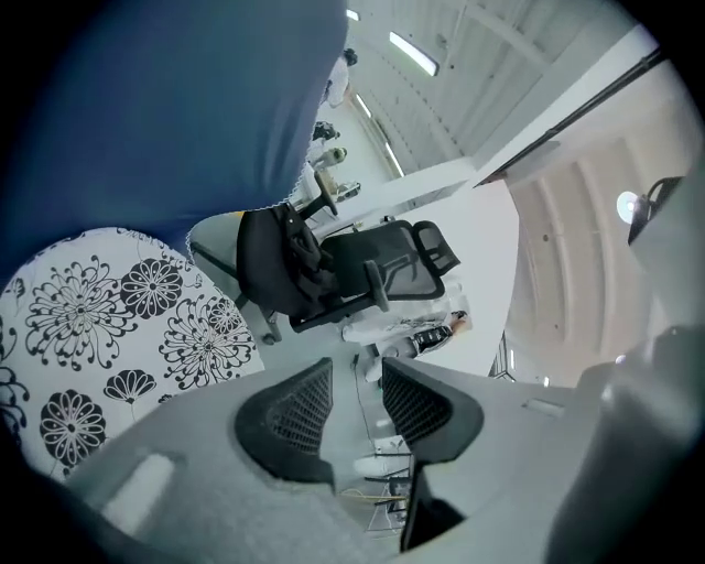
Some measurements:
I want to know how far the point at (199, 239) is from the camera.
Approx. 24 inches
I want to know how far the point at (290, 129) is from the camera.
Approx. 6 inches
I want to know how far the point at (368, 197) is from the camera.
Approx. 69 inches
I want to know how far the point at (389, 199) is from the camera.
Approx. 69 inches
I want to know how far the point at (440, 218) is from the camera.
Approx. 98 inches
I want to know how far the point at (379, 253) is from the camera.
Approx. 32 inches
